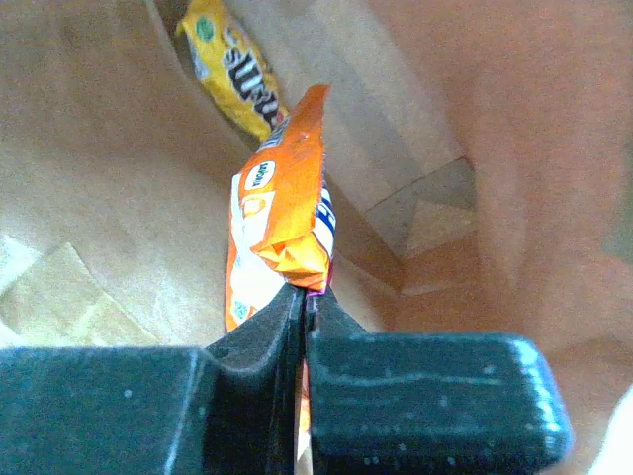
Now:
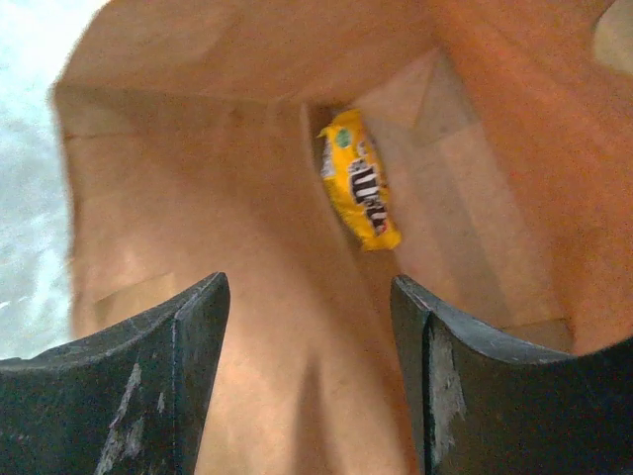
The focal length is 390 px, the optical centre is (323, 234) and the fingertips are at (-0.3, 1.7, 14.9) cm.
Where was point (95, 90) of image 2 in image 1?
out of view
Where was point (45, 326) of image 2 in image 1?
out of view
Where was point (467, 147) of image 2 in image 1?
[342, 6]
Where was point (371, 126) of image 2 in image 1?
[233, 5]
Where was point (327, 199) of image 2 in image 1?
[212, 104]
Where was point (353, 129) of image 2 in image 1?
[213, 15]
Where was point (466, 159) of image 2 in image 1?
[344, 20]
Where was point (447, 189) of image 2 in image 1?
[333, 58]
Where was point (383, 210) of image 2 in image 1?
[273, 99]
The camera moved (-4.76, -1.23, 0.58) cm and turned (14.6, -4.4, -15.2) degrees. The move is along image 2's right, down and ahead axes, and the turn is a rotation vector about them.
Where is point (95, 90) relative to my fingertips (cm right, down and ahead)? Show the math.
Same point in image 1: out of view, so can't triangulate
Depth ~ 14.7 cm
Right of the camera = (x - centre x) * depth / focal length = (95 - 323) * 14.7 / 390 = -8.6 cm
Down from the camera = (y - centre y) * depth / focal length = (90 - 234) * 14.7 / 390 = -5.4 cm
Offset = (right, down, depth) - fingertips = (-8.6, -5.4, 14.7) - (-0.3, 1.7, 14.9) = (-8.3, -7.1, -0.2) cm
If I closed now, would that point be between the fingertips? no
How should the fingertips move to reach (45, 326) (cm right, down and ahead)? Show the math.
Same point in image 1: out of view, so can't triangulate
Depth ~ 18.6 cm
Right of the camera ~ -13.5 cm
Down from the camera ~ 4.4 cm
Offset = (right, down, depth) - fingertips = (-13.5, 4.4, 18.6) - (-0.3, 1.7, 14.9) = (-13.2, 2.7, 3.7) cm
If I closed now, would that point be between the fingertips? no
